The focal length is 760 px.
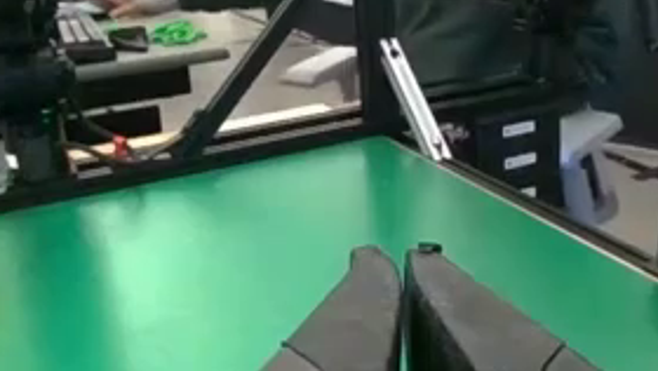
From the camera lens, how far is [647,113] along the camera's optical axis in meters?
2.659

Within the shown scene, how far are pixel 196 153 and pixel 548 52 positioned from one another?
43.9cm

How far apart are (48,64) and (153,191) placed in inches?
5.84

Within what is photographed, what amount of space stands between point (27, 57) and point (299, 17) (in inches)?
10.30

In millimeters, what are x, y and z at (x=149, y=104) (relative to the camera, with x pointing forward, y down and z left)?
(1098, -118, 260)

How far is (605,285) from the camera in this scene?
0.492 m

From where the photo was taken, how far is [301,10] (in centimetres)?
76.1

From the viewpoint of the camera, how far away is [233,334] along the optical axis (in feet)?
1.528

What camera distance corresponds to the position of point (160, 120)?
107.7cm

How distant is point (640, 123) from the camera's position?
2.687 meters

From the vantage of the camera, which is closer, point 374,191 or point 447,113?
point 374,191

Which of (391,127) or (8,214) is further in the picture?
(391,127)

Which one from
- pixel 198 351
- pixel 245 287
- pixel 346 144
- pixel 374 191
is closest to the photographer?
pixel 198 351

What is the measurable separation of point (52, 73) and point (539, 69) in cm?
55.9

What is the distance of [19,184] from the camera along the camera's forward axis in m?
0.709

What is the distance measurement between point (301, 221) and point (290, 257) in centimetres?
6.5

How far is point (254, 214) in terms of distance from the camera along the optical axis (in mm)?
642

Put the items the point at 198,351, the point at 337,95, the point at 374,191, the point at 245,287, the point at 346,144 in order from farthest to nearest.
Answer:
the point at 337,95 → the point at 346,144 → the point at 374,191 → the point at 245,287 → the point at 198,351

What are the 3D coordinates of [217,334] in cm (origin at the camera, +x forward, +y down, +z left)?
(46.7, 9.0, 6.8)

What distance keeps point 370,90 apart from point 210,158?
19.0cm

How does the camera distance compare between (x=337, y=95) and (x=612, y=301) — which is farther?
(x=337, y=95)

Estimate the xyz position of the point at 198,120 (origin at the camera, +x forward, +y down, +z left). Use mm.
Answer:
(771, -66, 132)

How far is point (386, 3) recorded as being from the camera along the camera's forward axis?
805 millimetres
